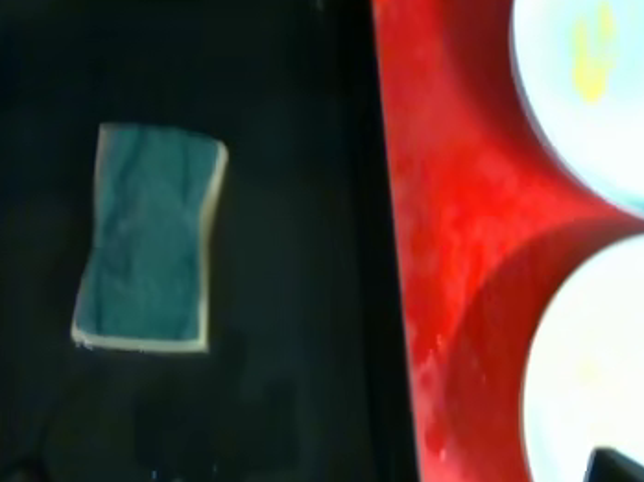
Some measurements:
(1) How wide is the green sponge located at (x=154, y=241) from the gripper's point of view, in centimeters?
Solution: ~4.7 centimeters
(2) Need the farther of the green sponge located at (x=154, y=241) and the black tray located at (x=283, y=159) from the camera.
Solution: The black tray
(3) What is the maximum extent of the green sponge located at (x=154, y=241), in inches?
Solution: ~3.7 inches
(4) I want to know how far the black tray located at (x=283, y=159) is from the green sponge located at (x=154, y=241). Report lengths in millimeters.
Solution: ~77 millimeters
